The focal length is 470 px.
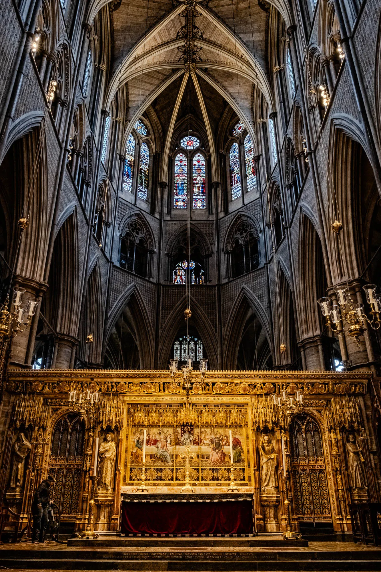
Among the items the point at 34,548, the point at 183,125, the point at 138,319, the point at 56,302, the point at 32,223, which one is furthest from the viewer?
the point at 183,125

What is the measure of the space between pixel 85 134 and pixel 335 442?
15.9 meters

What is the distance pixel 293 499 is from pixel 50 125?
1331cm

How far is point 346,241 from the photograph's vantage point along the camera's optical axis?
14.9 meters

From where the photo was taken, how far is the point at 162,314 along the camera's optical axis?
86.7ft

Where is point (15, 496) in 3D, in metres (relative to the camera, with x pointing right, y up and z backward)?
(-4.14, -4.95, -11.12)

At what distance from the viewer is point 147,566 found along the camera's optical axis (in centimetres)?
726

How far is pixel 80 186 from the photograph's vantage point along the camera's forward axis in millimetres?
20078

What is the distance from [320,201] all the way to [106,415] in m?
9.87

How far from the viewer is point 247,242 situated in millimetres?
26953

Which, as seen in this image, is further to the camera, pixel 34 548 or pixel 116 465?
pixel 116 465

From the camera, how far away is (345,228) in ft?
49.0

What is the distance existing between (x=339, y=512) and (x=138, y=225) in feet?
65.6

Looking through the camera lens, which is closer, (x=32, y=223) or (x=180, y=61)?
(x=32, y=223)

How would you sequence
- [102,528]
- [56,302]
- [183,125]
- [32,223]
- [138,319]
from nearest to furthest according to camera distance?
[102,528] < [32,223] < [56,302] < [138,319] < [183,125]

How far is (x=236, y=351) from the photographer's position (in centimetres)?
2541

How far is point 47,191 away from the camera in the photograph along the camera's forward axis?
15.6m

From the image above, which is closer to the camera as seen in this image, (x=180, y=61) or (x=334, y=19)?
(x=334, y=19)

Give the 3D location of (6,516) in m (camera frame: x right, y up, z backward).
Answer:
(-4.32, -5.40, -11.09)

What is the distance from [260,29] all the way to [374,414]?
70.8 ft

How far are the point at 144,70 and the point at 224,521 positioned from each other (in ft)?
78.1

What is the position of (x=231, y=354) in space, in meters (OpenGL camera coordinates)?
(2.19, -3.65, -25.31)

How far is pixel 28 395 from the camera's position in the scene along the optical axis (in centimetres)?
1205
